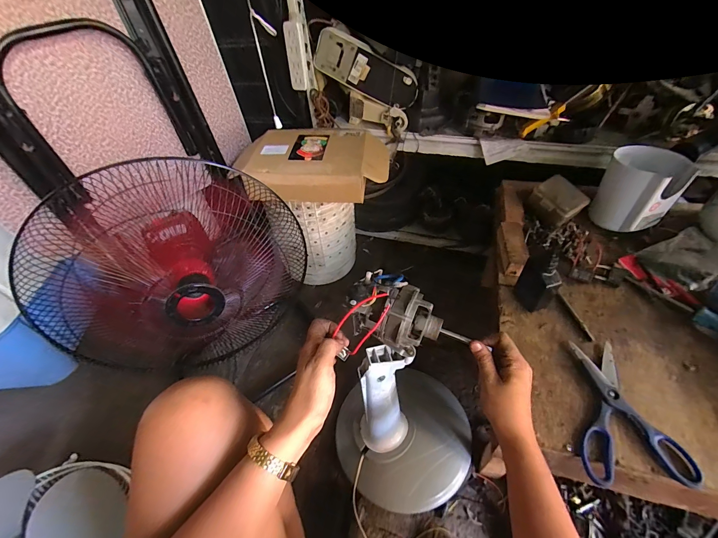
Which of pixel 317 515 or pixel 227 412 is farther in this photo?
pixel 317 515

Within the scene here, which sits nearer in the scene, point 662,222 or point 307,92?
point 662,222

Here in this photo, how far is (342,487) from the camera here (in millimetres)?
639

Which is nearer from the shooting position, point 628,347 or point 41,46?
point 628,347

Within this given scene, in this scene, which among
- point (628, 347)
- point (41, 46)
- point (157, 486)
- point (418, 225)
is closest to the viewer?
point (157, 486)

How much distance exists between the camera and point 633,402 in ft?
1.47

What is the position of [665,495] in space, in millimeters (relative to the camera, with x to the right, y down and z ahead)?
(408, 302, 417)

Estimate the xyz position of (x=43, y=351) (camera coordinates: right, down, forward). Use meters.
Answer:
(-0.821, 0.215, 0.815)

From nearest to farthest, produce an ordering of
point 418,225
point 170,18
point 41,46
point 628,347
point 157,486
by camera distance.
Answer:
1. point 157,486
2. point 628,347
3. point 41,46
4. point 170,18
5. point 418,225

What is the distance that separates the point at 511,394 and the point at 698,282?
463 millimetres

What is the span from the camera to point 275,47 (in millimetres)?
747

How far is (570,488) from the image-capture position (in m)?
0.58

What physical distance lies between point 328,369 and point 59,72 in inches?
30.43

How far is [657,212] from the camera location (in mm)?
602

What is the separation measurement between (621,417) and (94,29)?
43.72 inches

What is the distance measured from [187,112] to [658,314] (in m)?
1.07

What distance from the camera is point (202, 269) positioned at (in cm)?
51.1

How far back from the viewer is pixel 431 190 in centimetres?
110.1

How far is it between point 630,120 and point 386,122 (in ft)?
1.90

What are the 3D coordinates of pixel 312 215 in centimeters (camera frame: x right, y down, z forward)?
(-11.9, -13.7, 80.0)

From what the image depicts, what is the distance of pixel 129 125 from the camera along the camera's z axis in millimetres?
714

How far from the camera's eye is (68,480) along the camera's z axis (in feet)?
2.02

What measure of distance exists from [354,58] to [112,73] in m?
0.52
